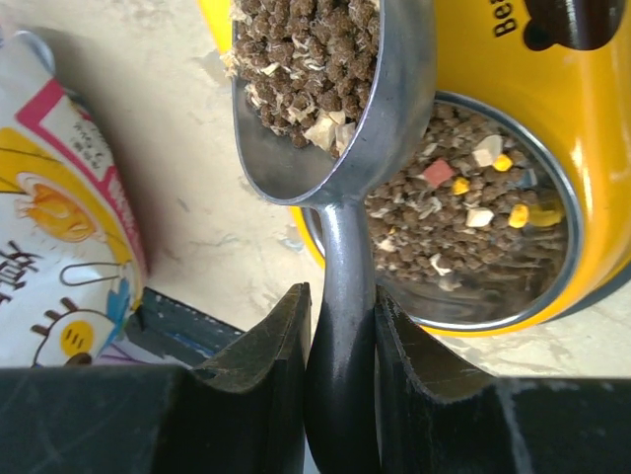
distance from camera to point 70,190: 31.3 cm
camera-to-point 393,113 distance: 10.9 cm
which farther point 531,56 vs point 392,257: Point 392,257
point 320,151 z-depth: 15.4 cm
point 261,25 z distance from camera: 15.1 cm
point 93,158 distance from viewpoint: 33.6 cm
